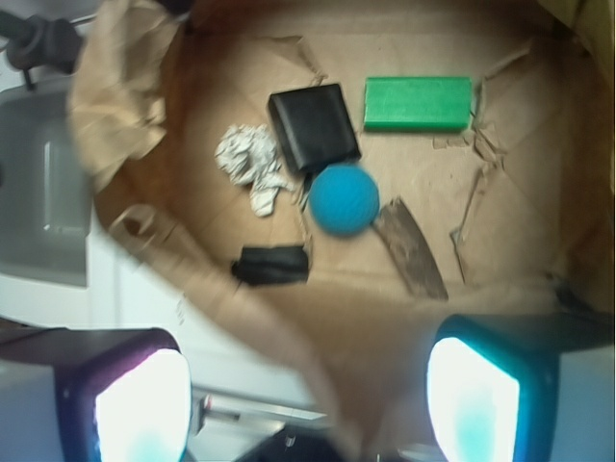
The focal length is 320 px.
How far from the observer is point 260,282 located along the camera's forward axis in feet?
0.688

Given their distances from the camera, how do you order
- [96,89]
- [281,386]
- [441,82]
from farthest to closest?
1. [281,386]
2. [441,82]
3. [96,89]

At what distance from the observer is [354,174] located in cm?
17.1

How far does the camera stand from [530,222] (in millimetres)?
182

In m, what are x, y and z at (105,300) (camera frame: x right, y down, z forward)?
(-0.151, 0.052, 0.249)

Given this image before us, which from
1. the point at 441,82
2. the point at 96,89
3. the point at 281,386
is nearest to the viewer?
the point at 96,89

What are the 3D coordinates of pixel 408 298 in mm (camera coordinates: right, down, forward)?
(72, 39, 196)

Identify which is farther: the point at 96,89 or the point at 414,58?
the point at 414,58

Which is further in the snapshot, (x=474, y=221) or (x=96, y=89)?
(x=474, y=221)

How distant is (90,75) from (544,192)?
250 millimetres

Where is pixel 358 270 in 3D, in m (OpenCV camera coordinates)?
(0.042, 0.022, 0.201)

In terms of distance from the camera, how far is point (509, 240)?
7.27 inches

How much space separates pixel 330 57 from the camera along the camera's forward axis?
0.643 feet

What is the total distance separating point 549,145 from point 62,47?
0.403 metres

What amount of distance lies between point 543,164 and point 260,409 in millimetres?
248

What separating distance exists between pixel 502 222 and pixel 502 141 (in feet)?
0.160

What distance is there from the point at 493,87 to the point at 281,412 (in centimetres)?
25.6

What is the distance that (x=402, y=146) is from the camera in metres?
0.193

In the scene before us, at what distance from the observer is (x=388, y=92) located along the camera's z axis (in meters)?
0.180

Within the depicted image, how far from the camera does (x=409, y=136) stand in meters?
0.192

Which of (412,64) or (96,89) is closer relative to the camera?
(96,89)

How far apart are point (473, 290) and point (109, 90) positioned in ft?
0.725

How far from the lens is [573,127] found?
0.170 metres
